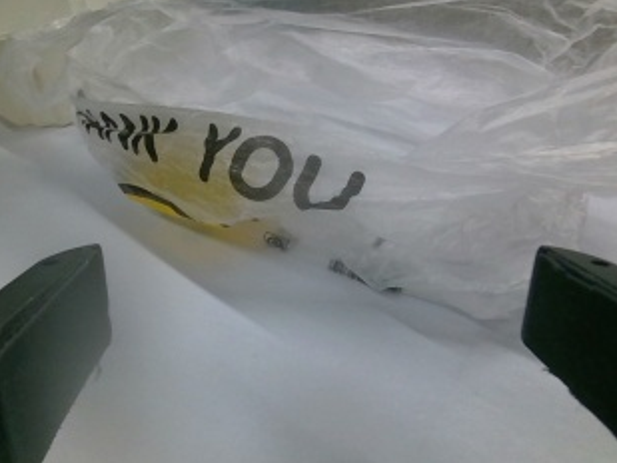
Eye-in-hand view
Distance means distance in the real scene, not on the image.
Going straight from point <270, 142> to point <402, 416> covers 0.112 m.
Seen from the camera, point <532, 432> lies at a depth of 0.149 m.
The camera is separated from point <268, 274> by 0.210 m.
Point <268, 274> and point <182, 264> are 0.045 m apart.
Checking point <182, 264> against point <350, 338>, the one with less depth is point <350, 338>.
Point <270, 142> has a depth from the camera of 0.173 m.
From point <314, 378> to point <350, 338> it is 0.024 m.
